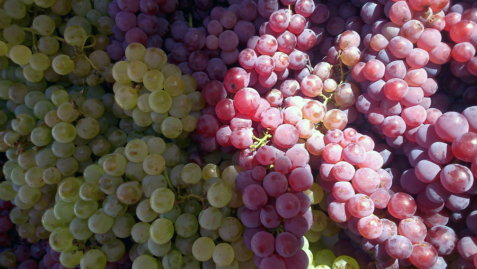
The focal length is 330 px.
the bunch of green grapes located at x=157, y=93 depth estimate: 0.264 meters.
